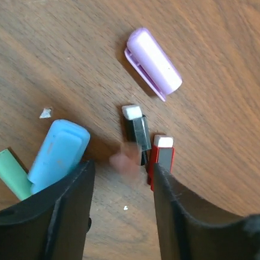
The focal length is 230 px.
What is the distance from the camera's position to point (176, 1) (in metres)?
0.151

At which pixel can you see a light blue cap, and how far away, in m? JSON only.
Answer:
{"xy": [60, 154], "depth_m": 0.128}

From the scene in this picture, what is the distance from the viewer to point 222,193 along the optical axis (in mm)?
197

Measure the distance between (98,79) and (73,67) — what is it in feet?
0.054

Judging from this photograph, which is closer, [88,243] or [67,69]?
[67,69]

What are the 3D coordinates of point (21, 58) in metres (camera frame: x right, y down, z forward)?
(-0.060, -0.040, 0.131)

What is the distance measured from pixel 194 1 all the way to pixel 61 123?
0.119m

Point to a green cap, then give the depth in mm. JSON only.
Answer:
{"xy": [8, 171], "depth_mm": 134}

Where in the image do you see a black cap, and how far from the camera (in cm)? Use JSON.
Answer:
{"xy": [139, 130], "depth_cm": 15.0}

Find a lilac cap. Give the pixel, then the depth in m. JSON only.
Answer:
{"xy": [153, 61], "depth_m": 0.134}

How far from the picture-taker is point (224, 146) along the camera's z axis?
0.187m

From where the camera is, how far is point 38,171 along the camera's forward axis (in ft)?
0.418

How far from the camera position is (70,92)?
143mm

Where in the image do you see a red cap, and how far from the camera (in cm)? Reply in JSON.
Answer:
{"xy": [162, 157], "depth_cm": 15.9}

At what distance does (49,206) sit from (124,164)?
0.088 metres

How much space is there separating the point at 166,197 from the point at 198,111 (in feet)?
0.327

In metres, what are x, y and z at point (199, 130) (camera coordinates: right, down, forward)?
(0.053, 0.000, 0.177)

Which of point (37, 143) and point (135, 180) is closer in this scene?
point (37, 143)

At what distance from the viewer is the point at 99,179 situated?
6.32 inches

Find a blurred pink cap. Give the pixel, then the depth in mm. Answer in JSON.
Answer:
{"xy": [127, 157], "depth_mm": 163}

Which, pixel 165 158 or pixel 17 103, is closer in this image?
pixel 17 103

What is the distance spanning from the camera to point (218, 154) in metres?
0.187

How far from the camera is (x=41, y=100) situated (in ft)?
0.455
